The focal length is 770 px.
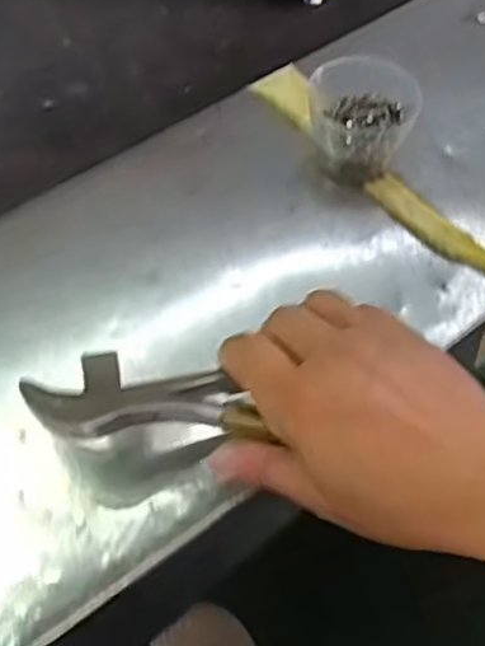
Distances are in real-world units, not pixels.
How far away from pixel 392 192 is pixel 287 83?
11.3 centimetres

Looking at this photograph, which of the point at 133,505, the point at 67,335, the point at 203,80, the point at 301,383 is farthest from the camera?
the point at 203,80

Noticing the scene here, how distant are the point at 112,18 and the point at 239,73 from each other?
0.385 ft

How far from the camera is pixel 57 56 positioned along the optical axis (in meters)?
0.593

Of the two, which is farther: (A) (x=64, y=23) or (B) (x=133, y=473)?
(A) (x=64, y=23)

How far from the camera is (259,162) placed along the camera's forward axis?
18.61 inches

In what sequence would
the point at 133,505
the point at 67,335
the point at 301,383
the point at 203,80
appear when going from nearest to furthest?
the point at 301,383
the point at 133,505
the point at 67,335
the point at 203,80

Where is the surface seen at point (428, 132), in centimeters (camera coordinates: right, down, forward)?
(11.7, -11.9, 48.3)

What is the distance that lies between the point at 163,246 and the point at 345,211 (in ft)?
0.356

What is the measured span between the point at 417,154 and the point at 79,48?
283mm

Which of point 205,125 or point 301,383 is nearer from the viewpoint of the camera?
point 301,383

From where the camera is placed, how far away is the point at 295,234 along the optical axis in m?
0.443

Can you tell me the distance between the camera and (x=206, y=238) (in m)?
0.442

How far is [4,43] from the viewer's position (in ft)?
1.975

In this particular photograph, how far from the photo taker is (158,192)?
46.5cm

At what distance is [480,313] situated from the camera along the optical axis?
0.410 m

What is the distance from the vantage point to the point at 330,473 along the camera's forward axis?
0.303 metres

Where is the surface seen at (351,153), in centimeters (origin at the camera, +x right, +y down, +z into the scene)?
(6.3, -9.8, 44.3)

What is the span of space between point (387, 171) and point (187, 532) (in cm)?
24.8

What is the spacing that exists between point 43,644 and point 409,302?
245mm

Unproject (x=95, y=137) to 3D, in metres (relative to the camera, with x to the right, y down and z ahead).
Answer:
(-0.103, -0.129, 0.544)

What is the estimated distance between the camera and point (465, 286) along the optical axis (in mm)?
418

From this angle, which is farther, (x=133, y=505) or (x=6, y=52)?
(x=6, y=52)
